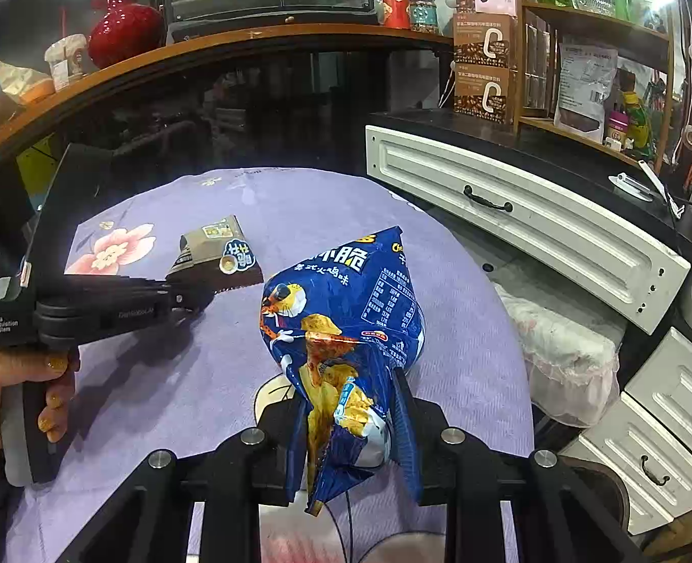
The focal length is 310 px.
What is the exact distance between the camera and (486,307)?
0.218m

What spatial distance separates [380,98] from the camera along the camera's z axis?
1.178m

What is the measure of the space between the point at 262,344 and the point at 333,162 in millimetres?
1452

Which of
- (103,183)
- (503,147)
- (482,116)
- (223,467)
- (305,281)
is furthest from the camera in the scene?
(103,183)

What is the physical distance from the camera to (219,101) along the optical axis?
153.7 cm

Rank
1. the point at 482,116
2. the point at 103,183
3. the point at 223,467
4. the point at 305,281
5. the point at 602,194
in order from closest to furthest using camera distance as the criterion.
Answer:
1. the point at 223,467
2. the point at 305,281
3. the point at 602,194
4. the point at 482,116
5. the point at 103,183

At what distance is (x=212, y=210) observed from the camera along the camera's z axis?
386 mm

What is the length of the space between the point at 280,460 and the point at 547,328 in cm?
59.4

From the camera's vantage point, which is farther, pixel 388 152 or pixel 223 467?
pixel 388 152

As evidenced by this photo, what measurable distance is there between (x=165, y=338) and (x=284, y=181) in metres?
0.299

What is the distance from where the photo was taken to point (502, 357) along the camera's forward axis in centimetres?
18.2

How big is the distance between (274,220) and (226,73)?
1717mm

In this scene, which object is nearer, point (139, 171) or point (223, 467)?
point (223, 467)

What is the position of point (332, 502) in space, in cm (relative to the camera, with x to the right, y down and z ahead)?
(-0.7, 10.6, 12.4)

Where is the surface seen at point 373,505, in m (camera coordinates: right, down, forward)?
(0.013, 0.106, 0.121)

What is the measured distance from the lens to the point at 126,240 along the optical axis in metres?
0.360

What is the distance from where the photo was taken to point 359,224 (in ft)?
1.054

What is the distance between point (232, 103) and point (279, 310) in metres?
1.936

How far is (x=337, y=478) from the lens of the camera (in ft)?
0.316

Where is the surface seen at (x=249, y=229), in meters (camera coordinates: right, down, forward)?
(-0.107, -0.059, 0.333)

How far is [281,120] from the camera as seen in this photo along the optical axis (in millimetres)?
1299

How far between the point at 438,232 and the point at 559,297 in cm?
45.1
